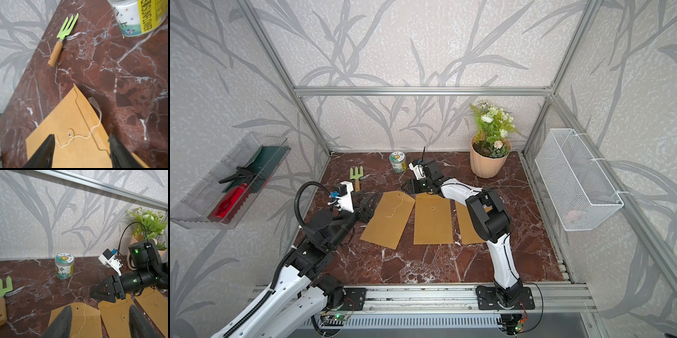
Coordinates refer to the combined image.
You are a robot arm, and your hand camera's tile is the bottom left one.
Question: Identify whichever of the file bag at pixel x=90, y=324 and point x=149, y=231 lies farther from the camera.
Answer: point x=149, y=231

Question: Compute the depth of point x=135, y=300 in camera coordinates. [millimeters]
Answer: 447

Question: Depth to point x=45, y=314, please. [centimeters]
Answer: 36.9

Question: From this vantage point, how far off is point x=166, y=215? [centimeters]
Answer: 68.6

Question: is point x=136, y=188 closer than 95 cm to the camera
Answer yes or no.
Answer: Yes

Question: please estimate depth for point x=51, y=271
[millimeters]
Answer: 529

